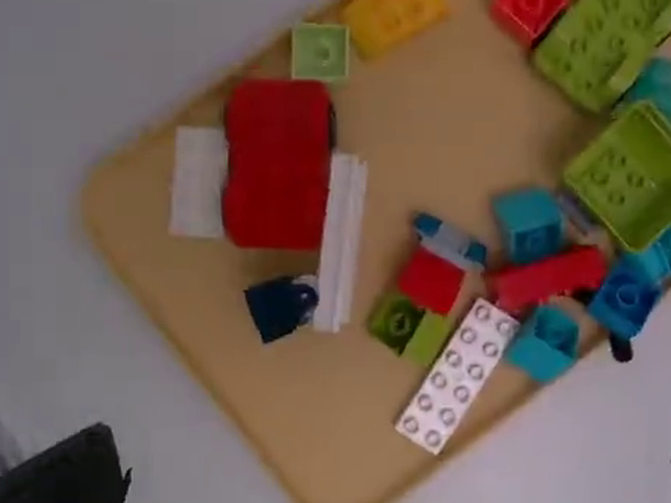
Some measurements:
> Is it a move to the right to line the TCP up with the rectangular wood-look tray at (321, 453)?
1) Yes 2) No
2
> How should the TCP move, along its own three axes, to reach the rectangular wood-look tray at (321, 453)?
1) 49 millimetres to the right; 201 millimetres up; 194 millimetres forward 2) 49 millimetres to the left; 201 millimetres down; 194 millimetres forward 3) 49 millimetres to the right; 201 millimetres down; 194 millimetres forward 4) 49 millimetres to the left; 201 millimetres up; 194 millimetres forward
2
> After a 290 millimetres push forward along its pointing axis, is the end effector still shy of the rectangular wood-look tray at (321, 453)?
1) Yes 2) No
2
